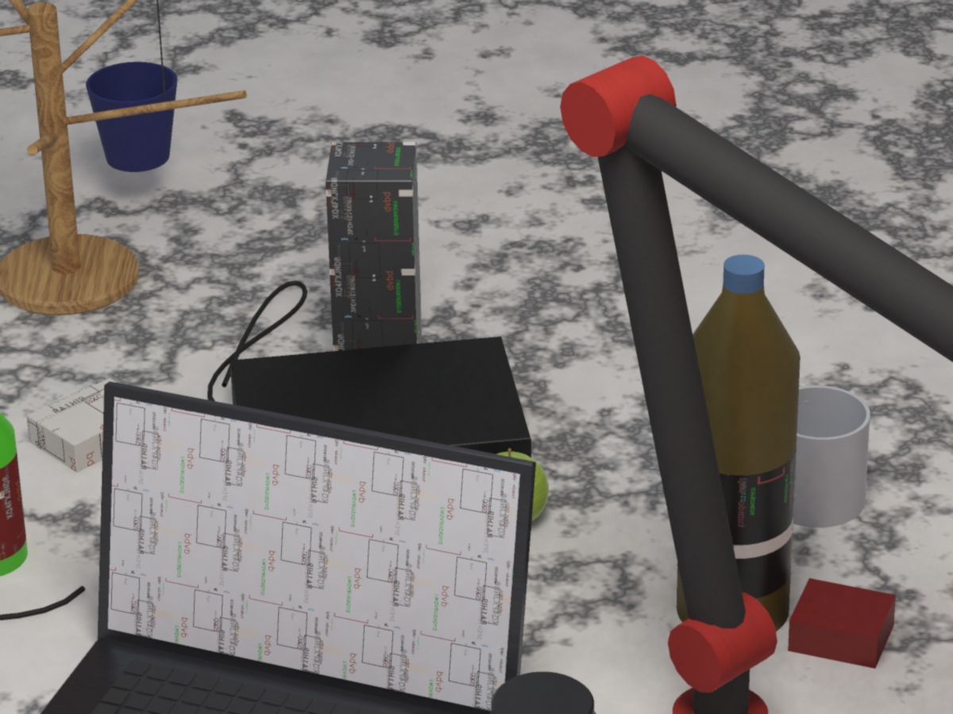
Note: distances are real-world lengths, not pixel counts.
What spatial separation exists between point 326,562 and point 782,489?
0.347m

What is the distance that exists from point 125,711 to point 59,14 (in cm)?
124.4

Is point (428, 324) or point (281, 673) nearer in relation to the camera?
point (281, 673)

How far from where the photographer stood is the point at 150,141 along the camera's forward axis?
3006 mm

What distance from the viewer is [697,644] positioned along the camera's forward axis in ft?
7.482

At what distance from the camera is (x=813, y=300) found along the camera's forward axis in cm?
290.0

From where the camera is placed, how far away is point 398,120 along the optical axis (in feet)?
10.546

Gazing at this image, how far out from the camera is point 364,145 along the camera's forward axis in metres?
2.746

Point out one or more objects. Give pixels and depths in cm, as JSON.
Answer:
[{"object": "box", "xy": [373, 244], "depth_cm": 272.4}, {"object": "cup", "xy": [138, 132], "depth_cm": 299.4}]

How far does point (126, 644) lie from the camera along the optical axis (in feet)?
8.048

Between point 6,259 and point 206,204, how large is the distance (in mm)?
217

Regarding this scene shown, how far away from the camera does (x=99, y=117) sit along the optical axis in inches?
111.88

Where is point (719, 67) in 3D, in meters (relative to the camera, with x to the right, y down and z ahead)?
(0.251, -0.300, 3.305)

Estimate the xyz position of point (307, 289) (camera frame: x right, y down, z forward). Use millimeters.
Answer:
(-155, -61, 2930)

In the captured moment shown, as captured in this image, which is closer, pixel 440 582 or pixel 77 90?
pixel 440 582

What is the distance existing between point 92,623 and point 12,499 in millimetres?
122

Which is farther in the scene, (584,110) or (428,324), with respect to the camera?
(428,324)

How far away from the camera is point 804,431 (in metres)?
2.636
